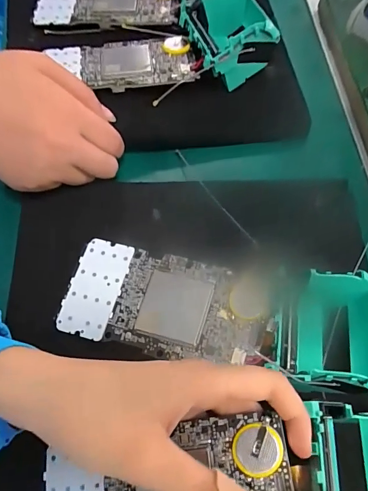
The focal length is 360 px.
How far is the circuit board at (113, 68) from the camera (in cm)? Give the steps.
Edge pixels: (45, 50), (198, 73)
Real size ~ 13.0 cm
Size in the image = sqrt((198 - 45)**2 + (73 - 50)**2) = 155 px
Distance from the camera = focal length * real size / size in the image = 360 * 13.0 / 155 = 30.2 cm
